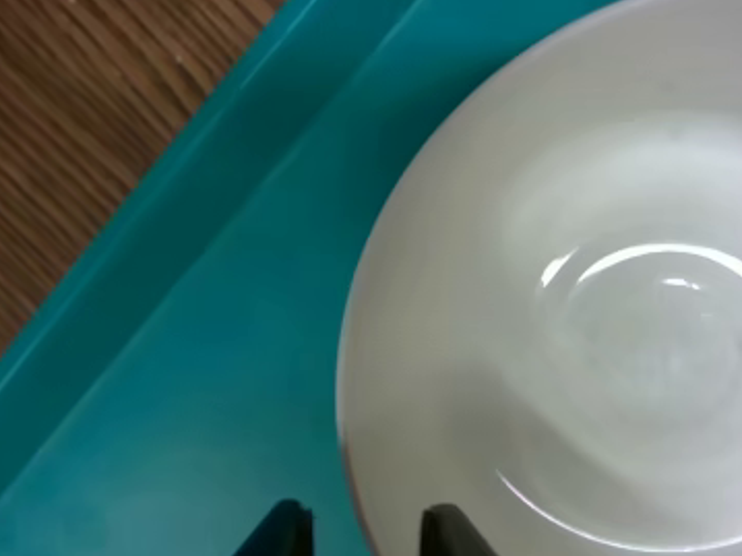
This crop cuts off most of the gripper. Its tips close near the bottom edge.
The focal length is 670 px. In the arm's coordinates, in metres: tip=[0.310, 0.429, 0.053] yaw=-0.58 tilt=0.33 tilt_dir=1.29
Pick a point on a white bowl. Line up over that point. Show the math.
White bowl: at (685, 360)
Where the gripper would land: (389, 422)
Error right in the image: about 0.059 m
Error up in the image: about 0.018 m
Image right, in the arm's axes = (cos(yaw), sin(yaw)) = (cos(-0.58), sin(-0.58)) = (0.836, -0.548)
Image up, in the arm's axes = (-sin(yaw), cos(yaw)) = (0.548, 0.836)
Move = error right * image right + error up * image up = 0.059 * (0.836, -0.548) + 0.018 * (0.548, 0.836) = (0.059, -0.017) m
Target = tip + move = (0.310, 0.429) + (0.059, -0.017) = (0.369, 0.412) m
Distance to move = sqrt(0.059^2 + (-0.017)^2) = 0.061 m
Lined up before the move (within 0.02 m)? 0.061 >= 0.02, so no
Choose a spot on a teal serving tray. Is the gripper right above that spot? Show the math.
Teal serving tray: at (143, 426)
Where the gripper would land: (389, 422)
Error right in the image: about -0.058 m
Error up in the image: about -0.005 m
Image right, in the arm's axes = (cos(yaw), sin(yaw)) = (cos(-0.58), sin(-0.58)) = (0.836, -0.548)
Image up, in the arm's axes = (-sin(yaw), cos(yaw)) = (0.548, 0.836)
Move = error right * image right + error up * image up = -0.058 * (0.836, -0.548) + (-0.005) * (0.548, 0.836) = (-0.051, 0.028) m
Target = tip + move = (0.310, 0.429) + (-0.051, 0.028) = (0.259, 0.457) m
Distance to move = sqrt((-0.051)^2 + 0.028^2) = 0.058 m
Lined up (within 0.02 m)? 0.058 >= 0.02, so no
